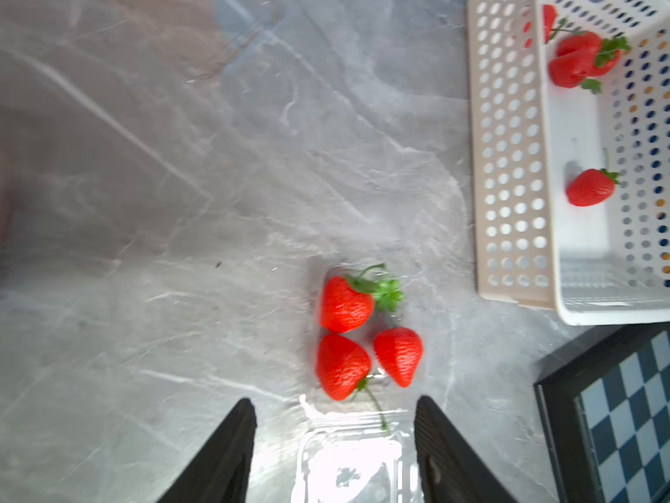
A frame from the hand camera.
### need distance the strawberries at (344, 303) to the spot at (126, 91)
~200 millimetres

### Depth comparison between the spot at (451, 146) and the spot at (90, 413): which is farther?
the spot at (451, 146)

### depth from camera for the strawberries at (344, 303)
~207 millimetres

